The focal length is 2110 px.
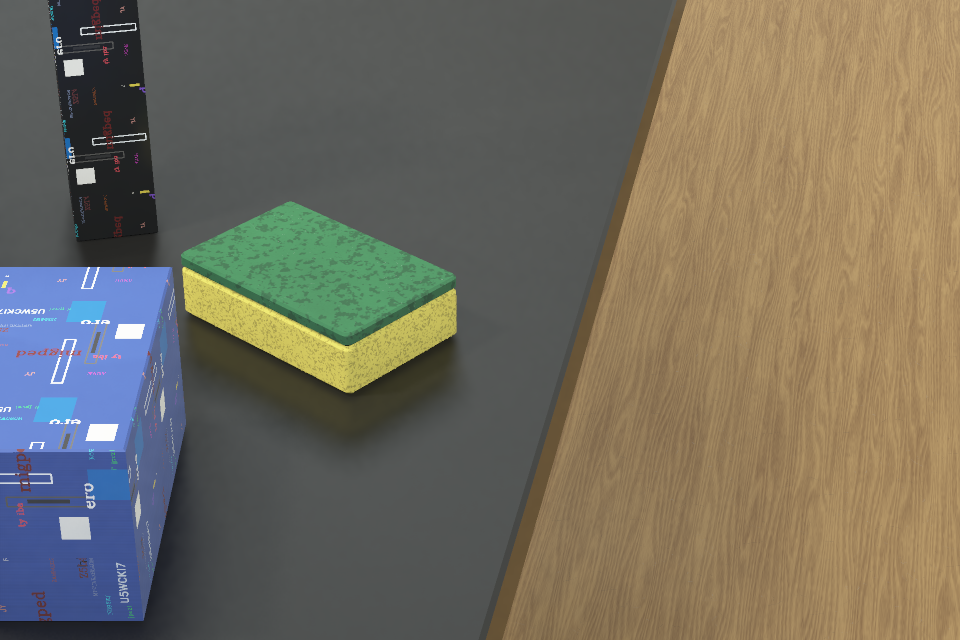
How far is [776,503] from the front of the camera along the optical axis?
1882 millimetres

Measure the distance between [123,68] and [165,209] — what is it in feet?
0.291

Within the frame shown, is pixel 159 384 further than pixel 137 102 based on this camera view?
No

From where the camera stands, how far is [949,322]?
7.056ft

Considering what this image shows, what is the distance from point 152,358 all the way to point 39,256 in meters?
0.225

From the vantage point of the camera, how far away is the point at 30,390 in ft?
2.391

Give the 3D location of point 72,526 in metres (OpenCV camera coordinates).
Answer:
(-0.138, 0.070, 0.714)

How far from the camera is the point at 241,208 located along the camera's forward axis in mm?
999

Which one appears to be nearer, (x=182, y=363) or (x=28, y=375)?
(x=28, y=375)

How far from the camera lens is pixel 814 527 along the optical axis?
185.2 cm

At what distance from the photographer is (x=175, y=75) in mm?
1130

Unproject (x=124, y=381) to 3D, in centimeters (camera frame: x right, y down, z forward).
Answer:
(-12.4, 2.1, 73.4)

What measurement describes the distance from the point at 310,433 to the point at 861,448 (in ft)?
3.936

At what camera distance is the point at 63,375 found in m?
0.737

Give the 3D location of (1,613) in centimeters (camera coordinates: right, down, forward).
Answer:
(-16.7, 10.2, 73.3)

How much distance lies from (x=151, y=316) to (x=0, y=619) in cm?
12.1

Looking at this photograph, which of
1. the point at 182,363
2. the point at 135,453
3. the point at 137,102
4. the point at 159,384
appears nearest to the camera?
the point at 135,453

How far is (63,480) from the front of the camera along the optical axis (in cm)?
70.4

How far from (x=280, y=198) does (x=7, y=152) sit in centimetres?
14.9

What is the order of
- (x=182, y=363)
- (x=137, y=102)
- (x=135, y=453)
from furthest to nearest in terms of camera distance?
(x=137, y=102) > (x=182, y=363) > (x=135, y=453)

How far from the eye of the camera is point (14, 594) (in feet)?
2.391

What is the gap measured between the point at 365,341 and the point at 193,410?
0.075m

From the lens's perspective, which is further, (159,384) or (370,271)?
(370,271)
